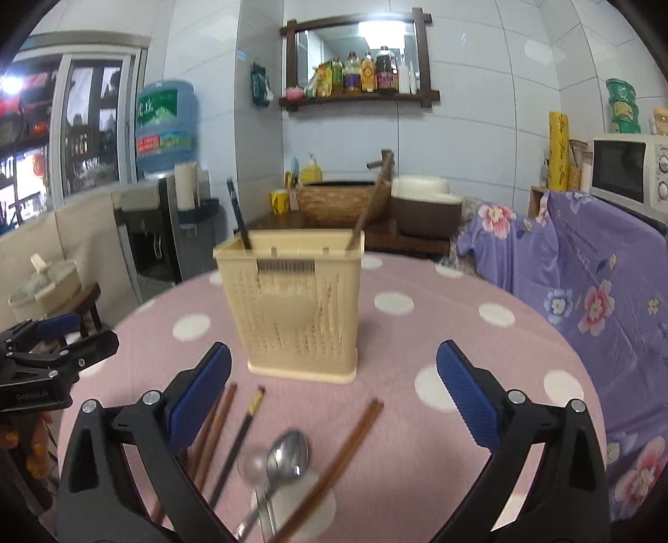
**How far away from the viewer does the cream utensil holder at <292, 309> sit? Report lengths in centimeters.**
It's about 23.9 cm away.

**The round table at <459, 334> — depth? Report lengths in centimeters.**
33.9 cm.

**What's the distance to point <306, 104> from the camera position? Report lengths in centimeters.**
Maybe 107.0 cm.

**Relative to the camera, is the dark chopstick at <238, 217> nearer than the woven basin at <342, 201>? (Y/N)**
Y

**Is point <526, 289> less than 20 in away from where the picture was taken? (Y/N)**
N

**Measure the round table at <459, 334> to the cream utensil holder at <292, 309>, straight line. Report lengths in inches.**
Estimated: 10.0 in.

